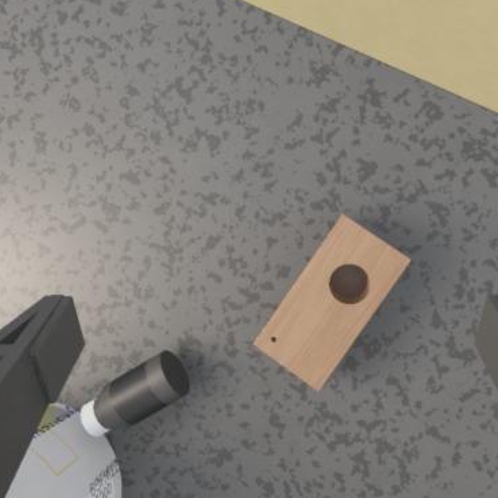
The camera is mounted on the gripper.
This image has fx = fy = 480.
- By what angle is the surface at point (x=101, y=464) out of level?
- 89°.
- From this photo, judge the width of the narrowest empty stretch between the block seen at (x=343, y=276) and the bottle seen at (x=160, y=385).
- 3.1 inches.
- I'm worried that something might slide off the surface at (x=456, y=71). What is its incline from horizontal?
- 0°.
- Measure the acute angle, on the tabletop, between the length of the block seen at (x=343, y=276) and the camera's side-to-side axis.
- 56°.
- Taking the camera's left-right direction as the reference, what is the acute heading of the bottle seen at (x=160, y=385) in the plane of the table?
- 30°.
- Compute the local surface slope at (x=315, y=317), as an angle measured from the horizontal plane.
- 0°.
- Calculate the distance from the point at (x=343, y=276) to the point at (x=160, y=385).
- 7.0 inches.
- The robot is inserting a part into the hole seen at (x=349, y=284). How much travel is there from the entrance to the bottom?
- 1.5 inches.
